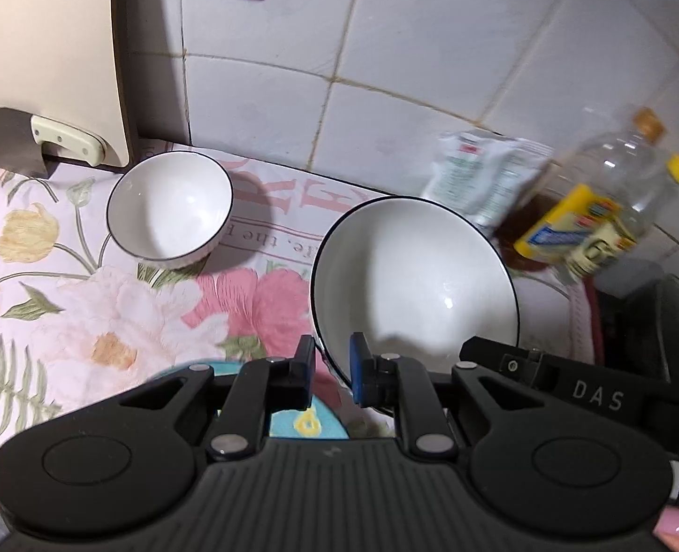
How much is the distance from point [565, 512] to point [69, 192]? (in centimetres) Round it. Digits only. 46
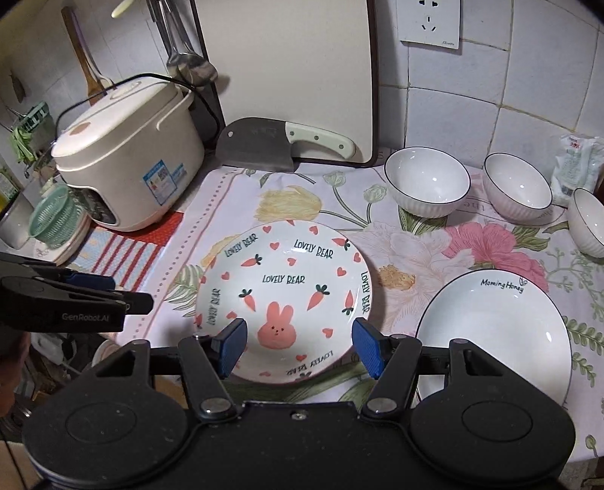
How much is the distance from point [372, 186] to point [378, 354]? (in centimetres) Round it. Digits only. 35
